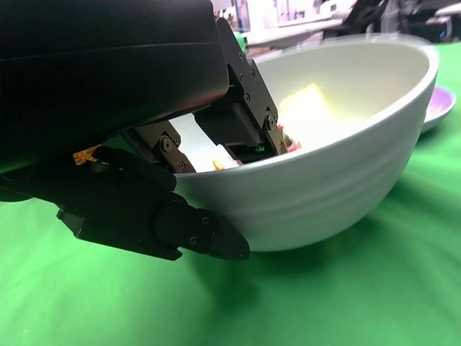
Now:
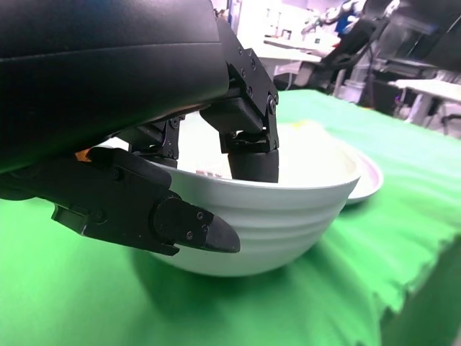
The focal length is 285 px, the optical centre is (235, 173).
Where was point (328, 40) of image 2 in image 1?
[345, 3]
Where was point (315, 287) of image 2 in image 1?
[413, 223]
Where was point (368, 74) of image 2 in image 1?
[400, 21]
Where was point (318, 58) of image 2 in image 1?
[340, 20]
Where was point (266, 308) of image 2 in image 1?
[361, 255]
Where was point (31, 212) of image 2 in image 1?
hidden
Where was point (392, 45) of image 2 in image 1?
out of view
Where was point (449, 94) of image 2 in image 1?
out of view
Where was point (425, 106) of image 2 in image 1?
out of view
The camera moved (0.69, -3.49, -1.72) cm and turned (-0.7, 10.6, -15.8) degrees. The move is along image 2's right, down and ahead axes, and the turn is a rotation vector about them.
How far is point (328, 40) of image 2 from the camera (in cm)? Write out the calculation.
Match in image 1: (345, 3)
Lens distortion: small
Without the rotation = (345, 3) rotated by (0.7, -10.6, 15.8) degrees = (328, 37)
Parallax in y = 37 − 40 = -3 px, too small to triangulate
Depth by eye ≈ 275.8 cm
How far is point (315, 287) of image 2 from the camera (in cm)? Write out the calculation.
Match in image 1: (413, 223)
Lens distortion: small
Without the rotation = (413, 223) rotated by (0.7, -10.6, 15.8) degrees = (329, 251)
Parallax in y = 251 − 287 = -36 px
Pixels from centre = 251 − 173 = 78 px
Depth = (focal length × move down − pixels from centre × move ahead) ÷ parallax = (285 × (-3.49) − 78 × (-1.72)) ÷ (-36) = (-994.65 − (-134.16)) ÷ (-36) = -860.49 ÷ (-36) = 23.9 cm
